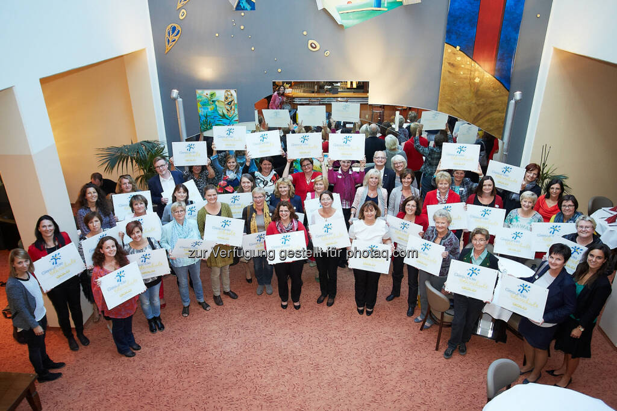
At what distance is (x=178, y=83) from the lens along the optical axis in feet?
29.7

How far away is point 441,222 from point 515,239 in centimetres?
102

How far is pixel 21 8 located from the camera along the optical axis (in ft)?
14.1

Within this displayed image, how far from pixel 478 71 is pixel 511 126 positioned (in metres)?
1.60

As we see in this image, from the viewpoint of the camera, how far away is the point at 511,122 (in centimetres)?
747

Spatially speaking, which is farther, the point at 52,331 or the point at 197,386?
the point at 52,331

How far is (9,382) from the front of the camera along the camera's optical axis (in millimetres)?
3877

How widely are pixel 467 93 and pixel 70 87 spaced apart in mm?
8160

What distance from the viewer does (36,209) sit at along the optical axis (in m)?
4.69

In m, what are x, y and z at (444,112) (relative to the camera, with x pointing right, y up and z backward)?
(2.99, 2.03, -8.88)

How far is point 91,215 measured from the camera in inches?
187

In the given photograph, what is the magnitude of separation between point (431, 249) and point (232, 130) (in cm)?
383

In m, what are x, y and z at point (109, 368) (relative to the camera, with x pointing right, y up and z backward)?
(-2.30, -1.89, -4.68)

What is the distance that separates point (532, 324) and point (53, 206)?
5.53 m

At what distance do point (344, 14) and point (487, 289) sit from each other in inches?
258

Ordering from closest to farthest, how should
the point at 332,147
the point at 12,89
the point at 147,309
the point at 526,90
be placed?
the point at 12,89
the point at 147,309
the point at 332,147
the point at 526,90

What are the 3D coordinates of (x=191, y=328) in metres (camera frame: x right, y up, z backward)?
(-1.53, -1.61, -5.32)

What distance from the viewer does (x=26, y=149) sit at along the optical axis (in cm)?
445

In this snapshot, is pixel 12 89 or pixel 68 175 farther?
pixel 68 175

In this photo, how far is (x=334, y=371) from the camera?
4.58 metres

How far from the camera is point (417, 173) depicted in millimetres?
7723

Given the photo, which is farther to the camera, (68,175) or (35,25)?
(68,175)

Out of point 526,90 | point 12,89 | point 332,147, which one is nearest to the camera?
point 12,89
